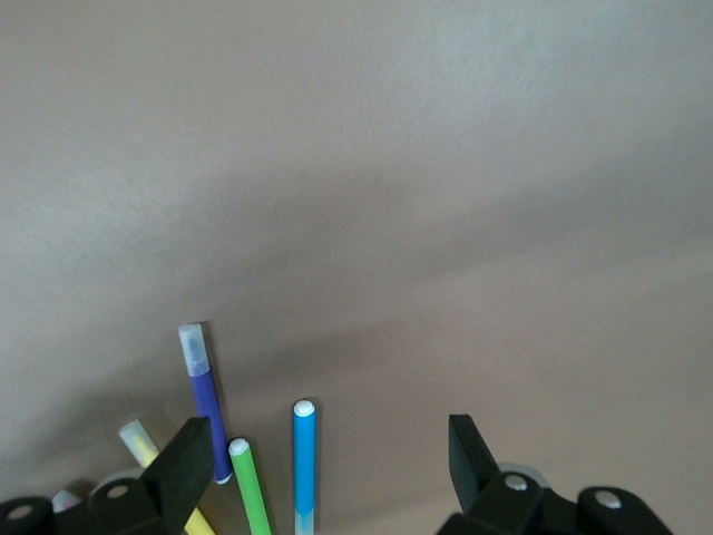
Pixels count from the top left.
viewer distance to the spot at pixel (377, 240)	29 cm
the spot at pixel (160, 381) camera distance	32 cm
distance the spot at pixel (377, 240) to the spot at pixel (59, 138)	22 cm
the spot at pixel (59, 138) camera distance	28 cm
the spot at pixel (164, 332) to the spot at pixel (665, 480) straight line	40 cm
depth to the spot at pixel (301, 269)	29 cm
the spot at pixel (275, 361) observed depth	32 cm
